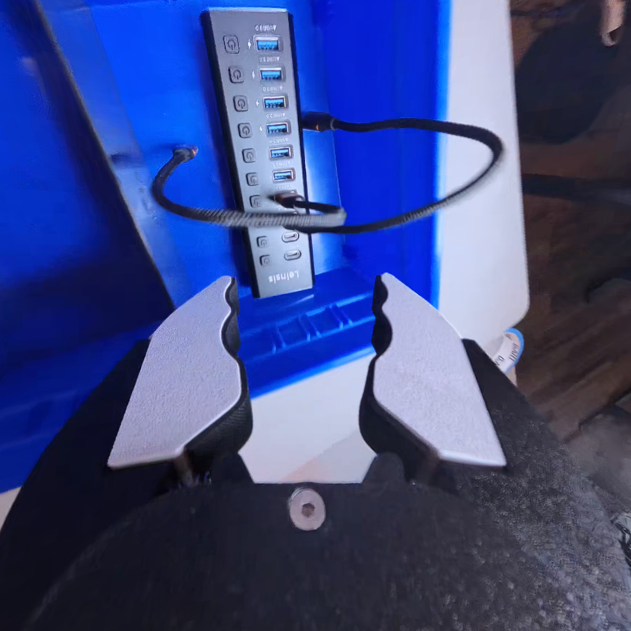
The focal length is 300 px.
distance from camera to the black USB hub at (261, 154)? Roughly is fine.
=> about 0.18 m
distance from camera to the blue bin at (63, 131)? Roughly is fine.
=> about 0.16 m
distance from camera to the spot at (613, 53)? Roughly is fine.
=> about 1.00 m
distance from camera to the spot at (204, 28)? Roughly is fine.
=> about 0.15 m
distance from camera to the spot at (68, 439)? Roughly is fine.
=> about 0.06 m
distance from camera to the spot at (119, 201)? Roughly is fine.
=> about 0.19 m
